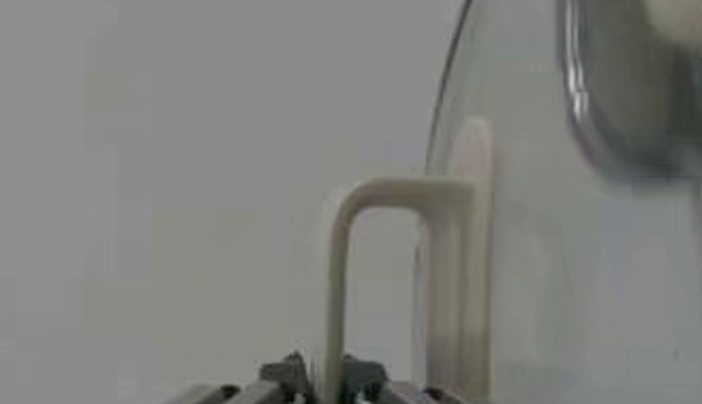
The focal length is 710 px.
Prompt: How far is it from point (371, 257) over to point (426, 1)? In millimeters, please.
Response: 223

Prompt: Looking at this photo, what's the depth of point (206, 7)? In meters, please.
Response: 0.589

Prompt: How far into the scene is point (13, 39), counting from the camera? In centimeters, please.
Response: 56.8

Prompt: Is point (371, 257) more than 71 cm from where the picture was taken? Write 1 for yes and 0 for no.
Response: 0

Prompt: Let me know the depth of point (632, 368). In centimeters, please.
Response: 55.2

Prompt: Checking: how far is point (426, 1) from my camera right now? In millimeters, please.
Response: 603

